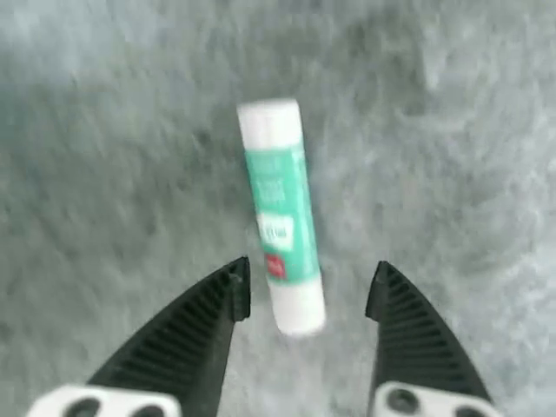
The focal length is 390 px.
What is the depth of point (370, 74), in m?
0.138
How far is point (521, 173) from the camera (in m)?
0.153
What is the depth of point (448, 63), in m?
0.139
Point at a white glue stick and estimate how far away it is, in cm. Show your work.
Pixel: (280, 213)
Opposite edges: (257, 222), (311, 213)
Span in the image = sqrt((311 - 257)**2 + (222 - 213)**2) = 55 px
Physical span ~ 1.9 cm
Depth = focal length * physical span / span in the image = 390 * 1.9 / 55 = 13.5 cm
